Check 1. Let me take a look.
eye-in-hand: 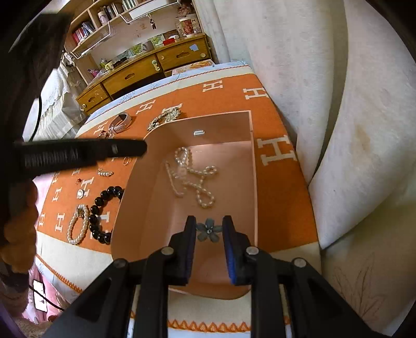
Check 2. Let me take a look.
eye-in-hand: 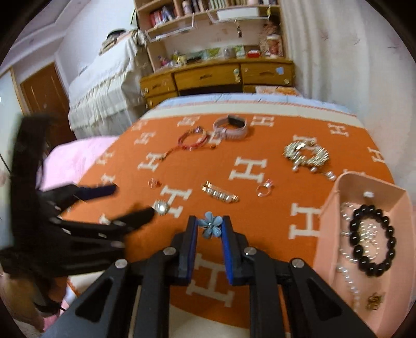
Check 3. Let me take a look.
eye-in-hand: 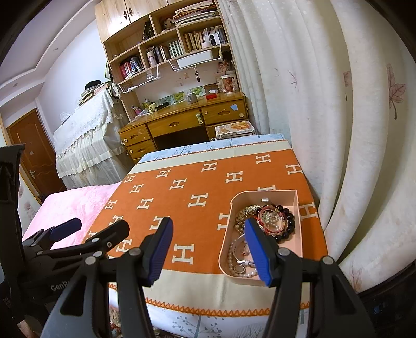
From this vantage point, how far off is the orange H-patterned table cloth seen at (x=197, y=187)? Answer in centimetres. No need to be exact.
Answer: 45 centimetres
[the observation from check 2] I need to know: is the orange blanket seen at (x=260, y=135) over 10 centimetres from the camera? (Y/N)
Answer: Y
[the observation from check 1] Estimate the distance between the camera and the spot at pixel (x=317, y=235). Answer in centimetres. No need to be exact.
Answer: 12 centimetres
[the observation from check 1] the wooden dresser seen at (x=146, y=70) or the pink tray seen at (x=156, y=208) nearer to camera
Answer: The pink tray
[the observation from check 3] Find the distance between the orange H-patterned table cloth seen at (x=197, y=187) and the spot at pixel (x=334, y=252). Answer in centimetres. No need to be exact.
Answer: 37 centimetres
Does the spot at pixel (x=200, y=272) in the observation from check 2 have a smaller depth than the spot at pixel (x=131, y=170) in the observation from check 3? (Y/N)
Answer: Y
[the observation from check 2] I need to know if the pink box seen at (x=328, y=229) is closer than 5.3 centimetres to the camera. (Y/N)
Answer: N
